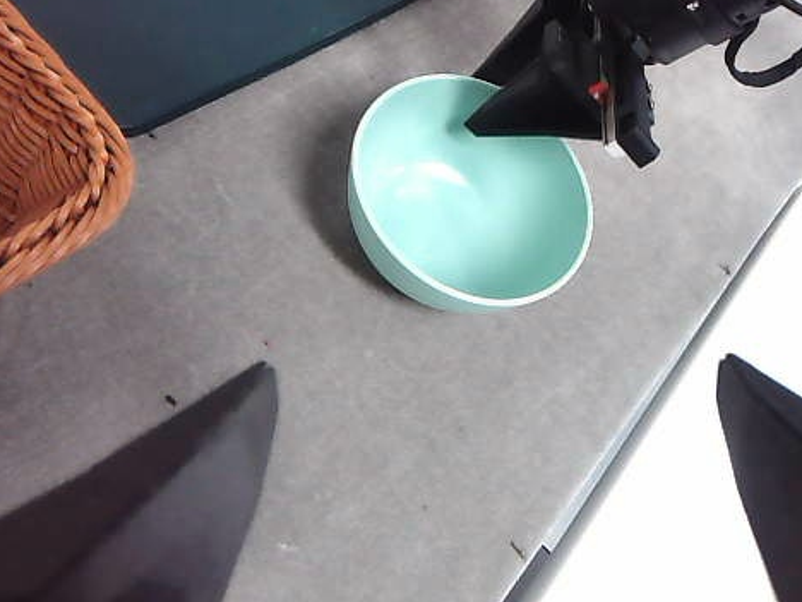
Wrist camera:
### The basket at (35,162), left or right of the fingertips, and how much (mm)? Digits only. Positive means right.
-175

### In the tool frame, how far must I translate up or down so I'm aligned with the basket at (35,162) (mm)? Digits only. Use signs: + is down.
21

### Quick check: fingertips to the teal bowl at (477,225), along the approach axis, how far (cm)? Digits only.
27.1

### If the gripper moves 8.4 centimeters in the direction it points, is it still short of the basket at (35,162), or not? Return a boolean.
True

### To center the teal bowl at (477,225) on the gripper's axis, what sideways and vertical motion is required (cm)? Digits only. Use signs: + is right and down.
(-1.3, 8.8)

